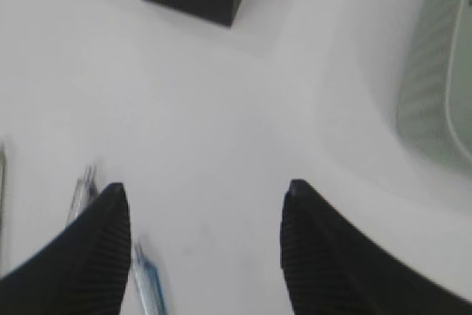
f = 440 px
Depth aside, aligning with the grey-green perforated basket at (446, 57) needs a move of 122 mm right and 4 mm up.
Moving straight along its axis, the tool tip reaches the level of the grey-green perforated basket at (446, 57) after 104 mm.
